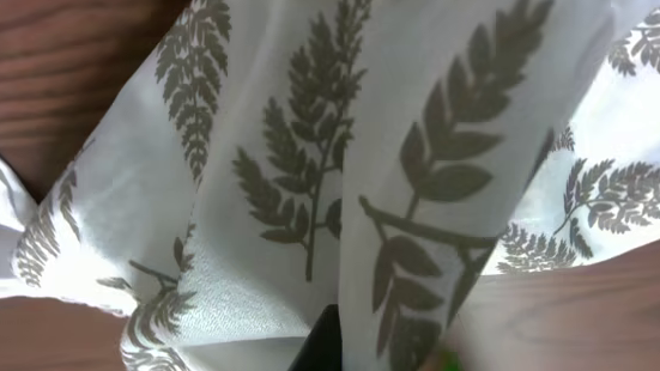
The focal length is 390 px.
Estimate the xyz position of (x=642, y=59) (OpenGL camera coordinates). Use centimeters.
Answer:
(13.2, 5.3, -15.7)

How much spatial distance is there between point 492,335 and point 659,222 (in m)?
0.147

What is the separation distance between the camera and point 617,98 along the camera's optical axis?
6.55 inches

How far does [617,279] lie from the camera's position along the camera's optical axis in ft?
0.833

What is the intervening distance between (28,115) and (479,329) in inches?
12.32

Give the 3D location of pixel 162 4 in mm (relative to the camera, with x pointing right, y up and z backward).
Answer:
(-68, 74, -160)

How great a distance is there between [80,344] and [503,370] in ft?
1.136

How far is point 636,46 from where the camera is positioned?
155 mm

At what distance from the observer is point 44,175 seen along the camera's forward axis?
212 millimetres

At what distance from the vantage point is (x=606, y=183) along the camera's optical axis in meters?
0.190

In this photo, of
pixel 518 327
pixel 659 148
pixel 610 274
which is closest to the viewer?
pixel 659 148

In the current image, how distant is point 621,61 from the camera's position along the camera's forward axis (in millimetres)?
158

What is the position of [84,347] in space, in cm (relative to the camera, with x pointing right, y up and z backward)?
(-19.5, -12.9, -31.4)

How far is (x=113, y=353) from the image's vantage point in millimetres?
317

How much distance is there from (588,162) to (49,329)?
37.8 cm

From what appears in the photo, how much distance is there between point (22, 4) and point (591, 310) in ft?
1.226

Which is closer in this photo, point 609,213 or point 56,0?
point 56,0

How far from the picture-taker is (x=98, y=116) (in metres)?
0.192

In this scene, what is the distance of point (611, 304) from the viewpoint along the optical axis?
269 mm

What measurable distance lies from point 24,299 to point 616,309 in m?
0.423

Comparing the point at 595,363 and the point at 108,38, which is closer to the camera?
the point at 108,38

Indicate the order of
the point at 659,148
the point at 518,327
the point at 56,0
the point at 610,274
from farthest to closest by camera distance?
the point at 518,327, the point at 610,274, the point at 659,148, the point at 56,0
